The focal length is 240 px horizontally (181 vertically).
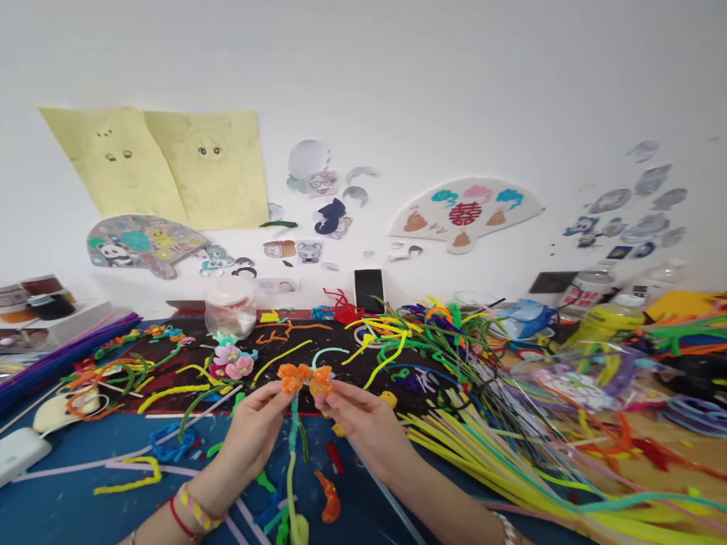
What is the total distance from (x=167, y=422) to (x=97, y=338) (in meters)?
0.31

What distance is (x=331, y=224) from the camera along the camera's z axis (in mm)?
578

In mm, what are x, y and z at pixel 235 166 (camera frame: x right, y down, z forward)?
(-268, -299, 468)

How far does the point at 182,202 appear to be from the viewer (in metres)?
0.48

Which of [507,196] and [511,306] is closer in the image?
[507,196]

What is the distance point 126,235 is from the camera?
48.7cm

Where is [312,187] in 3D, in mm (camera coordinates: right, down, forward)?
(-113, -245, 520)

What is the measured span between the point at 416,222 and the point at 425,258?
0.13 metres

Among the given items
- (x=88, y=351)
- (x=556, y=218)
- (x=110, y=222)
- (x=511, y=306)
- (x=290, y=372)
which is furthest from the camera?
(x=511, y=306)

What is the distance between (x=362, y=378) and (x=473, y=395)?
17.3 centimetres

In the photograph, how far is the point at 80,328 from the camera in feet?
1.47

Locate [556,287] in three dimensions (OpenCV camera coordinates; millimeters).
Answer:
(529, 60, 828)

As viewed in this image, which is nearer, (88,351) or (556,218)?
(88,351)

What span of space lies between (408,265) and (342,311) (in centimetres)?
24.2

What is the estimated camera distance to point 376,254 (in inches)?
25.45

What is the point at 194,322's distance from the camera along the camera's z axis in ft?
1.82

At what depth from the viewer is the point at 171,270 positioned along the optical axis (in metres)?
0.55

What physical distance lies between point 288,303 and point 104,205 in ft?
1.84

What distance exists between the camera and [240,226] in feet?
1.76

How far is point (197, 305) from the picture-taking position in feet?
2.06

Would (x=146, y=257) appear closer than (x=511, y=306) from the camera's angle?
Yes

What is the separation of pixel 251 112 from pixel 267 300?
56.6cm

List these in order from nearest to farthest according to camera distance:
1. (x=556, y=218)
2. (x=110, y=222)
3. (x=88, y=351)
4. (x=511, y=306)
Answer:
(x=88, y=351), (x=110, y=222), (x=556, y=218), (x=511, y=306)
